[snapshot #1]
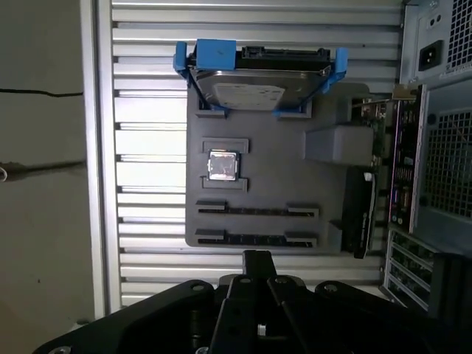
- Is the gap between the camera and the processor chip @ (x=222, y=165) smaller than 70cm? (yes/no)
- Yes
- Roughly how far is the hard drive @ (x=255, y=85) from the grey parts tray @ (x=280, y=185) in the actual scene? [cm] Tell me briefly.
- Roughly 15.6cm.
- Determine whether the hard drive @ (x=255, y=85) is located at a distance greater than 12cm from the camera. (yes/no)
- Yes
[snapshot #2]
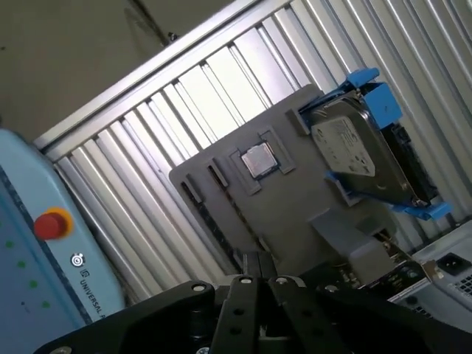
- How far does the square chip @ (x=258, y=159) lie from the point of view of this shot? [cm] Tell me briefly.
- Roughly 33.9cm.
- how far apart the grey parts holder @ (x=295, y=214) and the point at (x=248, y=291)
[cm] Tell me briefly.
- About 25.9cm apart.
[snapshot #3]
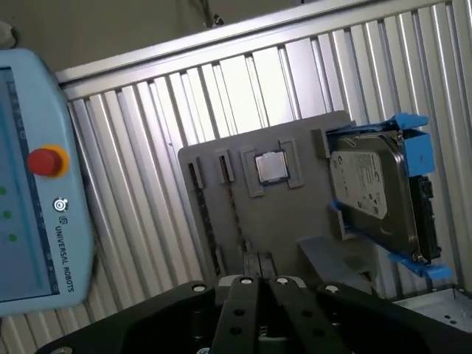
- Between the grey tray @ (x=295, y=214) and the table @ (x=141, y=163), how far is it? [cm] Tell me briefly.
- About 19.7cm.
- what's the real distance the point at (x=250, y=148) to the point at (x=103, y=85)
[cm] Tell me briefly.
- approx 18.7cm
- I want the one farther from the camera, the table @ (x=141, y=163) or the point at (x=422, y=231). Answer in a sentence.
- I'd go with the table @ (x=141, y=163).
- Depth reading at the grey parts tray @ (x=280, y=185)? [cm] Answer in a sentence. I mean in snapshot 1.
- It's about 35.5cm away.
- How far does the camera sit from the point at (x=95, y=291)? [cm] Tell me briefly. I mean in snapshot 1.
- Close to 37.8cm.
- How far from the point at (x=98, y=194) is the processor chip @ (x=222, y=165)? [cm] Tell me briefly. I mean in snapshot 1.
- Looks like 16.1cm.
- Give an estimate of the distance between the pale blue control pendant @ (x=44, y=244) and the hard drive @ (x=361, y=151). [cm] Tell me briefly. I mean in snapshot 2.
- Estimated: 35.6cm.
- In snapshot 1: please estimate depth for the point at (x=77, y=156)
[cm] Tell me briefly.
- 114.0cm from the camera.
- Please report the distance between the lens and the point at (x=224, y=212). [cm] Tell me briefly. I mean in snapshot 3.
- Roughly 35.1cm.
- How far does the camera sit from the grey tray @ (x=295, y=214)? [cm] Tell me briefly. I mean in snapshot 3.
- 35.3cm or so.
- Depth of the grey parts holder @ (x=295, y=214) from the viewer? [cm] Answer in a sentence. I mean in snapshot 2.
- That's 35.8cm.
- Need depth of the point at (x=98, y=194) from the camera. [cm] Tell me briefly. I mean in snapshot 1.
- Approximately 36.3cm.
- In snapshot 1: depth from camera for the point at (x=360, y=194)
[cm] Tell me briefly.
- Looks like 29.1cm.
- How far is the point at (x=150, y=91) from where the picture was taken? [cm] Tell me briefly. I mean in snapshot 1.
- Somewhere near 35.1cm.
